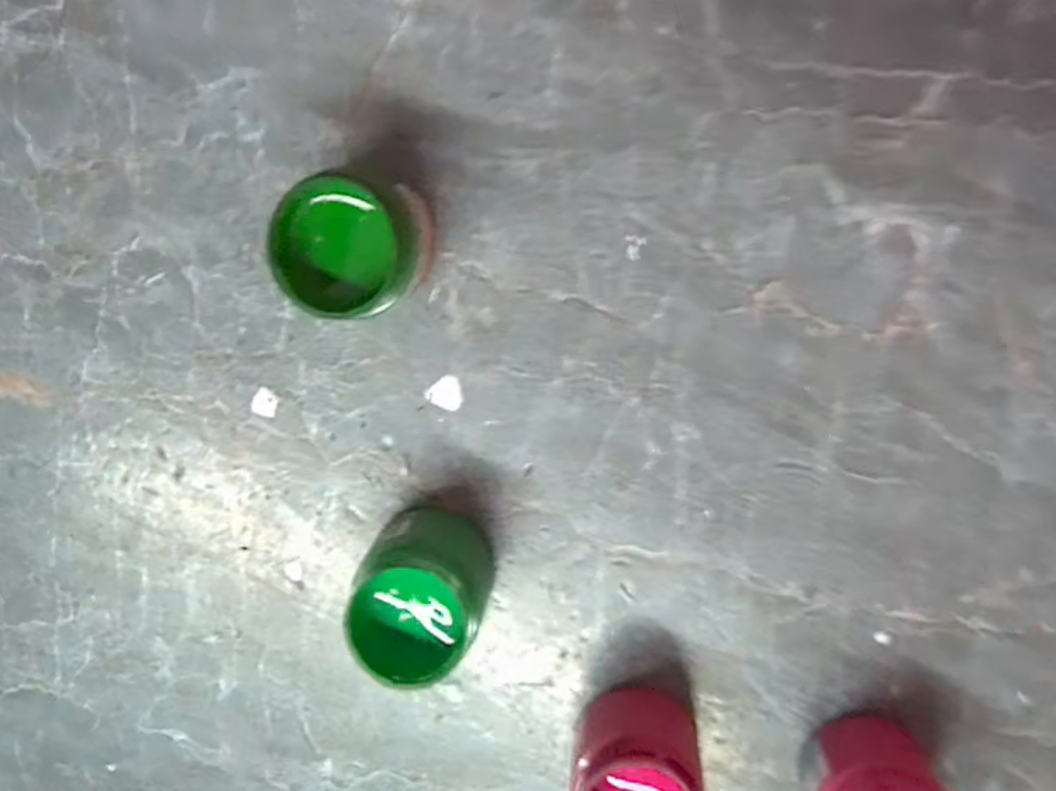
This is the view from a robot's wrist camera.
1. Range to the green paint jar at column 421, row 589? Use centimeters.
about 22.1 centimeters
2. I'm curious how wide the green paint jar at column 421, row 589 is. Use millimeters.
about 30 millimeters
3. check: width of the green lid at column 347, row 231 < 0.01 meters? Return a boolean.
false
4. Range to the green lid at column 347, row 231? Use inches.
about 8.3 inches
